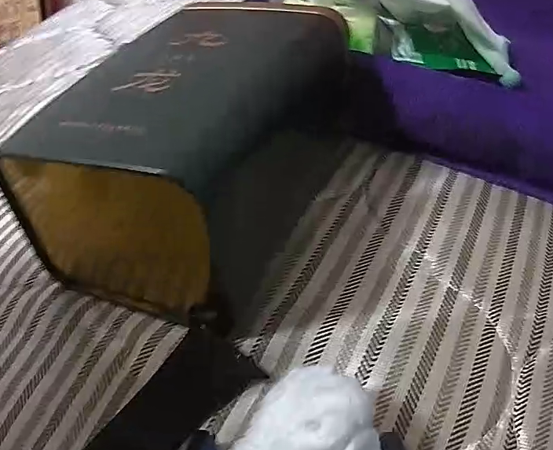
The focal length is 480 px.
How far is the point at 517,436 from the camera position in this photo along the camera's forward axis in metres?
0.115

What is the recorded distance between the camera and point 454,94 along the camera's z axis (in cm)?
18.1

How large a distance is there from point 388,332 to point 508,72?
0.171m

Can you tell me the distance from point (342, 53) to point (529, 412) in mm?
140

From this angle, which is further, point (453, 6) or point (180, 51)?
point (453, 6)

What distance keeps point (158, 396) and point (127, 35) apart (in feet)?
1.040

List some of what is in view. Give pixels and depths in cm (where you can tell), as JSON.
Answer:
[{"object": "striped bed", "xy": [482, 290], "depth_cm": 15.3}, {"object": "dark green box", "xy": [191, 101], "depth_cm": 12.7}, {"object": "purple towel", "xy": [544, 101]}]

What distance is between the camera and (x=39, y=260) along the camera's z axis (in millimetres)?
162

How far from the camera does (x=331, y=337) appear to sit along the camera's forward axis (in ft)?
0.471

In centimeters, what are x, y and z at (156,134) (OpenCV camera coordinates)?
(-2.9, -2.3, 11.7)

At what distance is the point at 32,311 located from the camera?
6.34 inches

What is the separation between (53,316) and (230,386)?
7.3cm

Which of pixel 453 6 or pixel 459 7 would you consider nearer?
pixel 453 6

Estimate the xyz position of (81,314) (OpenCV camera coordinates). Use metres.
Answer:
(-0.068, 0.029, 0.158)

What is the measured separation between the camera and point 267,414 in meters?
0.113

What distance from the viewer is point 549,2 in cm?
29.2

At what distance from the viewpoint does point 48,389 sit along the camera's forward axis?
5.42 inches

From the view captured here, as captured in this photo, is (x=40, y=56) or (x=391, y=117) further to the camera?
(x=40, y=56)
